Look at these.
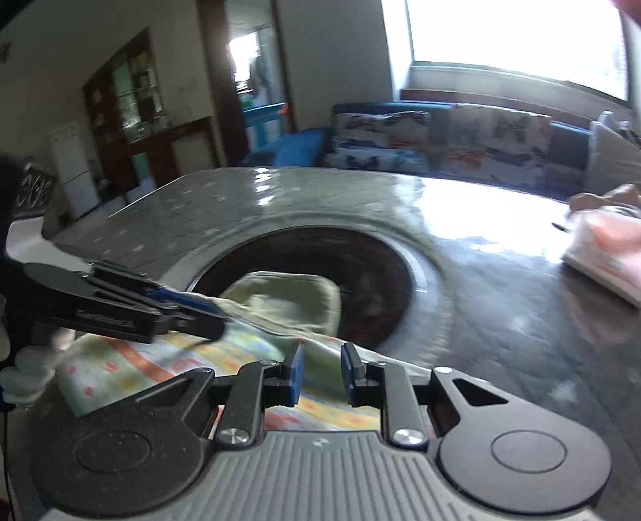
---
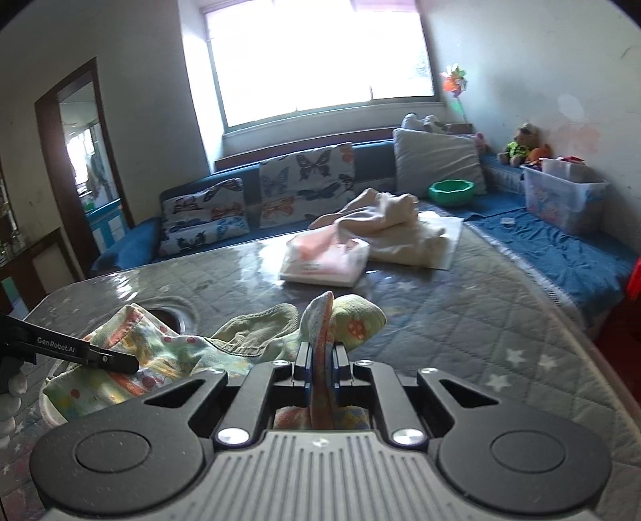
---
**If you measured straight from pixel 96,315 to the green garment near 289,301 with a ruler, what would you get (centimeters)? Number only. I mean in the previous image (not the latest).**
15

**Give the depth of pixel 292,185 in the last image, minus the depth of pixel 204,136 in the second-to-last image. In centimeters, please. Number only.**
-72

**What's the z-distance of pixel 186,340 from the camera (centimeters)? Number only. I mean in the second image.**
27

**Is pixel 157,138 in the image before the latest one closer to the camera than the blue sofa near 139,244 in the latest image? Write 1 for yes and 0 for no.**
0

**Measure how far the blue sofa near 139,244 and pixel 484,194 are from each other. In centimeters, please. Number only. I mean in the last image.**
214

